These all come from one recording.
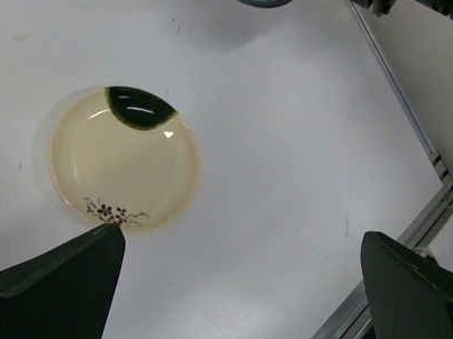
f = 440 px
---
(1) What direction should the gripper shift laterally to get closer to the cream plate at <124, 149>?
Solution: left
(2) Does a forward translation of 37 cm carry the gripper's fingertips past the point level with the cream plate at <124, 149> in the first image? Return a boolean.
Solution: true
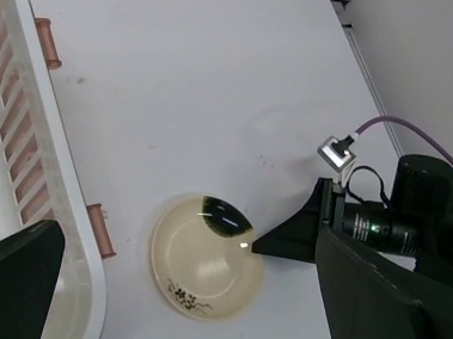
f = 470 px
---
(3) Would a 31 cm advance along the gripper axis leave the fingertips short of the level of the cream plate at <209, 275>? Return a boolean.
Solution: false
